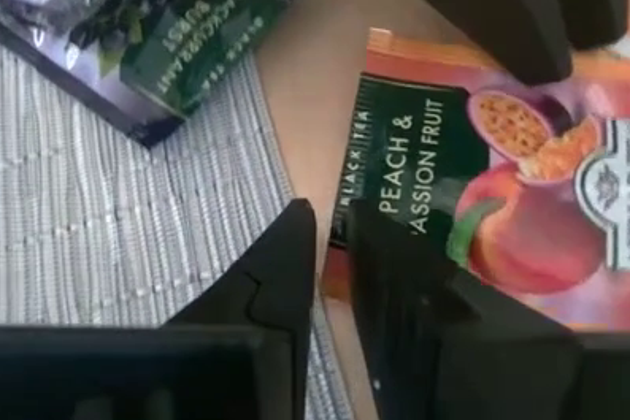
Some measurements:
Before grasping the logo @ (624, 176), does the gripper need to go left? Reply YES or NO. NO
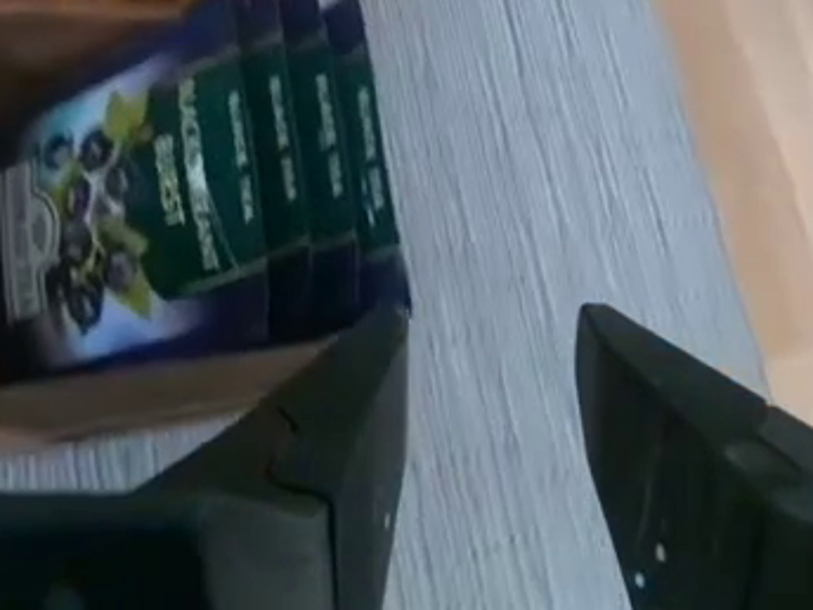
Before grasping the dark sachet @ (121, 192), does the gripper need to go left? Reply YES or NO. YES
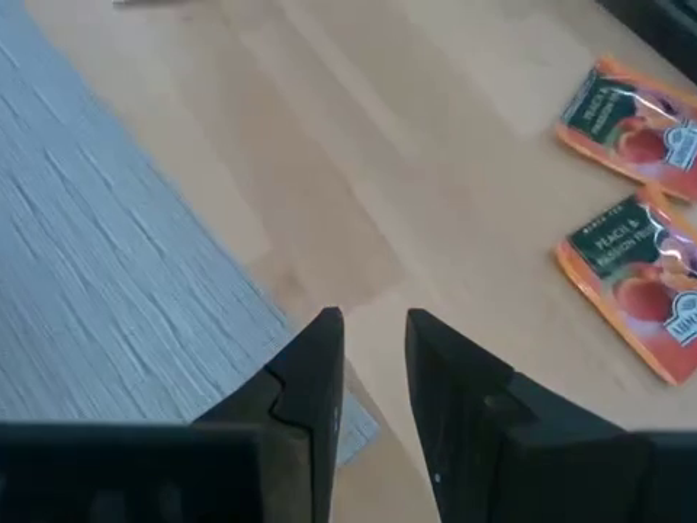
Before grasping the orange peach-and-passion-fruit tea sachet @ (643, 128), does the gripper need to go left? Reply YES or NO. NO
